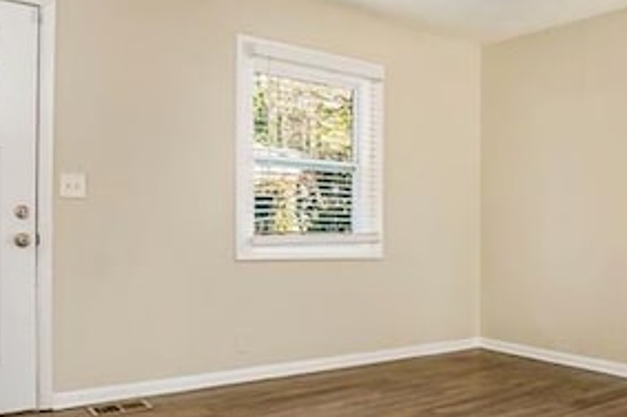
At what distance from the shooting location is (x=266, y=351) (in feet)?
14.9

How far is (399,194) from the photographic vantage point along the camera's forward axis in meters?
5.20

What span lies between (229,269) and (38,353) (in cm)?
119

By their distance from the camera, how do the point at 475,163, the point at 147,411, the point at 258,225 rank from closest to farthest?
the point at 147,411 → the point at 258,225 → the point at 475,163

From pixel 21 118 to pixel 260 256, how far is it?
1606 mm

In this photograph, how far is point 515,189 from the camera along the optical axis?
533 centimetres

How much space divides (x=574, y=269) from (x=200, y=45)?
10.3ft

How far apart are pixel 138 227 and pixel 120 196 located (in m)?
0.21

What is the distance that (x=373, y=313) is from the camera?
504 centimetres

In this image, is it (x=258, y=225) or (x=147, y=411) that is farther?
(x=258, y=225)

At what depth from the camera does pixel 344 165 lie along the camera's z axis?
5.03 metres

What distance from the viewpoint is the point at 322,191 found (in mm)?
4933

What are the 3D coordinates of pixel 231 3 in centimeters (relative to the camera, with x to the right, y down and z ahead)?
(-50, -133, 446)

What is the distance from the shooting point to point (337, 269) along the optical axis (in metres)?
4.88

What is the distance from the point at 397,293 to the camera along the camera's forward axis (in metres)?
5.17

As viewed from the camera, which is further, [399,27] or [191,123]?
[399,27]

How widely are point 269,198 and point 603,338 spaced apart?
104 inches

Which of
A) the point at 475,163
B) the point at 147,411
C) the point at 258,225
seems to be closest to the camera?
the point at 147,411

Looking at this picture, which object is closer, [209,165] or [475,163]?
[209,165]

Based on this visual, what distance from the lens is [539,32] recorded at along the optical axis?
516 centimetres

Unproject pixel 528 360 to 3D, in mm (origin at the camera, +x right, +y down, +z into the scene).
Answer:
(1731, 1220, 4970)

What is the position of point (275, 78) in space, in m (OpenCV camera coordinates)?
(-0.23, -0.90, 4.71)

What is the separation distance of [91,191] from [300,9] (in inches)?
75.2
